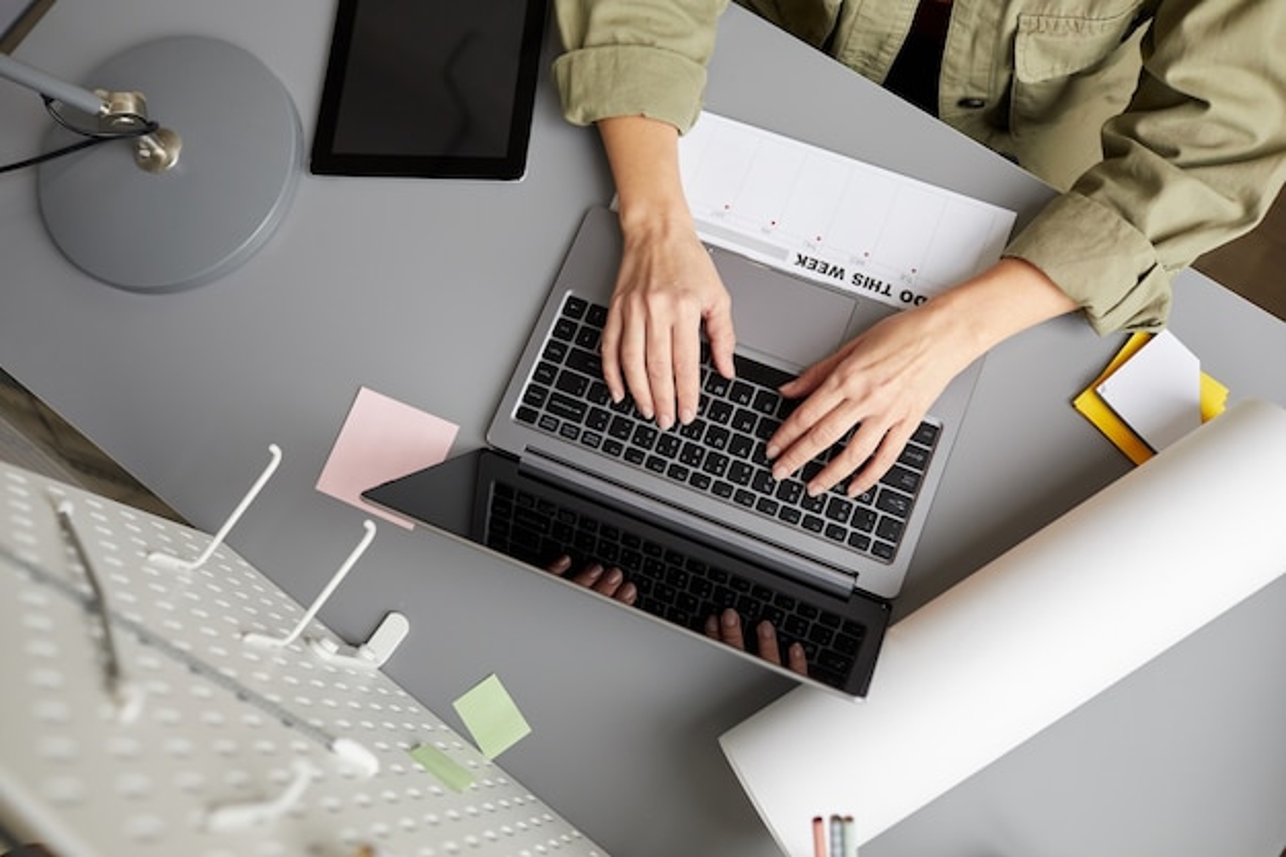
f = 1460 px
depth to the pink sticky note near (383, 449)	106.1 cm.
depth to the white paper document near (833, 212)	105.3 cm.
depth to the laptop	100.5 cm.
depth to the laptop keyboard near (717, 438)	101.1 cm.
